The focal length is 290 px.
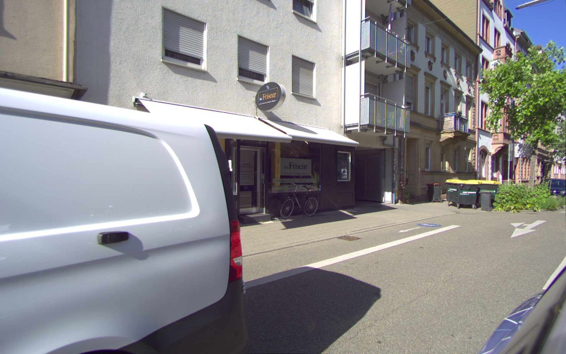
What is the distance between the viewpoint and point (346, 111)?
11.9m

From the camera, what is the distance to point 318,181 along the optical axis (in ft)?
37.4

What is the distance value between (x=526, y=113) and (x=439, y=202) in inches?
225

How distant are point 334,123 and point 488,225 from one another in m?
6.16

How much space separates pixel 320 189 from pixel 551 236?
21.8 feet

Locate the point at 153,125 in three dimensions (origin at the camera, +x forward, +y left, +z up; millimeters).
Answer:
(1543, 661, 242)

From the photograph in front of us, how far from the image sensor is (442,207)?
13.9 meters

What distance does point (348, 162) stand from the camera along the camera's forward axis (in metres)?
12.6

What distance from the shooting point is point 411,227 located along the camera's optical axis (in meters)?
9.02

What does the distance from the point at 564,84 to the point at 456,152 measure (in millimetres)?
7471

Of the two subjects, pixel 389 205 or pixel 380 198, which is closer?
pixel 389 205

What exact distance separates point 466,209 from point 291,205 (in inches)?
352

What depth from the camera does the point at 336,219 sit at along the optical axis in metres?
9.85

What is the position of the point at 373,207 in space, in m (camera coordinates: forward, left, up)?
(12.88, -4.13, -1.43)

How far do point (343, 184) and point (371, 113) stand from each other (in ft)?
9.83

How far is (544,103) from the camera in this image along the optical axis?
48.2 ft

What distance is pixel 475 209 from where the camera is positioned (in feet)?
44.8

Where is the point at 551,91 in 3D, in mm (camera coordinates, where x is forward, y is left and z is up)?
(13110, -12223, 3553)

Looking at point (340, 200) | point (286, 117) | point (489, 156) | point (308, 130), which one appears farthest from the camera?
point (489, 156)

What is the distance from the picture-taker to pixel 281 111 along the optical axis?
1001 cm

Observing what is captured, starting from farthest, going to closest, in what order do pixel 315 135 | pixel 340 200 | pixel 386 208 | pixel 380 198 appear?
pixel 380 198, pixel 386 208, pixel 340 200, pixel 315 135

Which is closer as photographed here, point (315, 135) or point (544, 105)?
point (315, 135)

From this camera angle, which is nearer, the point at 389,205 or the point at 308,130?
the point at 308,130
